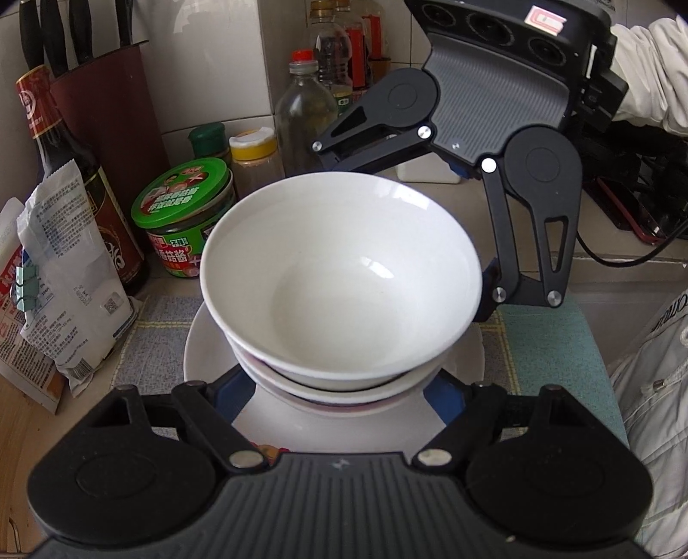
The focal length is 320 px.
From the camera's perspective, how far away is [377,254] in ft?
0.52

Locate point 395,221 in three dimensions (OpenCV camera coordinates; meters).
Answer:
(0.027, -0.032, 0.150)

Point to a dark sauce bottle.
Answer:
(63, 141)

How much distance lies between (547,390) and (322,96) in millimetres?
313

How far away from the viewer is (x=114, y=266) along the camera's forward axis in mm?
222

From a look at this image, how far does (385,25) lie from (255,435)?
70.6cm

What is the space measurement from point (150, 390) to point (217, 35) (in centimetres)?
33.6

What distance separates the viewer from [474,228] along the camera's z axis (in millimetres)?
322

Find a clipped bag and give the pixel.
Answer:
(63, 274)

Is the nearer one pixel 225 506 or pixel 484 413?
pixel 225 506

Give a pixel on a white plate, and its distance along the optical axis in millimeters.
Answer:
(202, 348), 181 millimeters

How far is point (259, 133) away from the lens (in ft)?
0.94

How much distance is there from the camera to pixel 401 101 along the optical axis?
152mm

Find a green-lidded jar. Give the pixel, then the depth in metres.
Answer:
[184,194], 0.245 metres

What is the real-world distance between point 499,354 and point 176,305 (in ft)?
0.89

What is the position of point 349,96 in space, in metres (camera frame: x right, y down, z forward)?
(0.012, -0.258, 0.375)

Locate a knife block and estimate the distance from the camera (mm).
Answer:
(111, 94), 200 mm

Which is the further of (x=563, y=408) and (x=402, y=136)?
(x=402, y=136)

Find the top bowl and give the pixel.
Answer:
[340,274]

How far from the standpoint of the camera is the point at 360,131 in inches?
6.52

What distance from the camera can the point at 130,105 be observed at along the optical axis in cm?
22.9

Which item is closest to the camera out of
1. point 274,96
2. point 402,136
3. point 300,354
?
point 300,354

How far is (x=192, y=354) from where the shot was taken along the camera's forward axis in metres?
0.17
